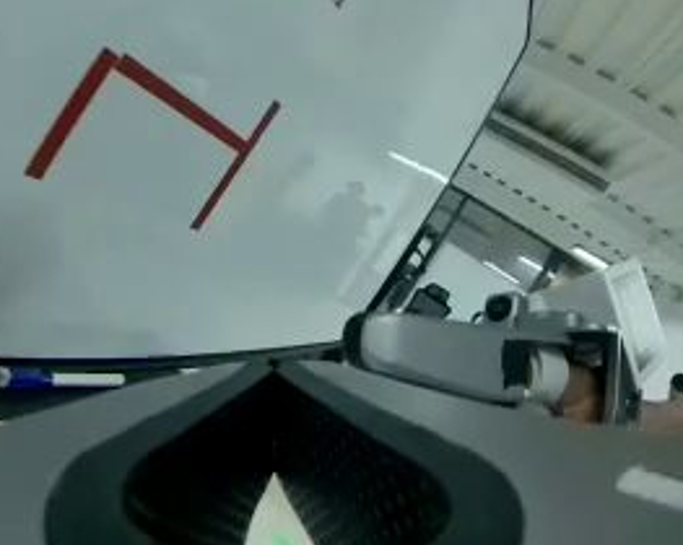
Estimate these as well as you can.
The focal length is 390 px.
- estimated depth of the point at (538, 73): 256.2 cm
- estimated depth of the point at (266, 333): 54.6 cm
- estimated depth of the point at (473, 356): 17.1 cm
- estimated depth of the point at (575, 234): 491.3 cm
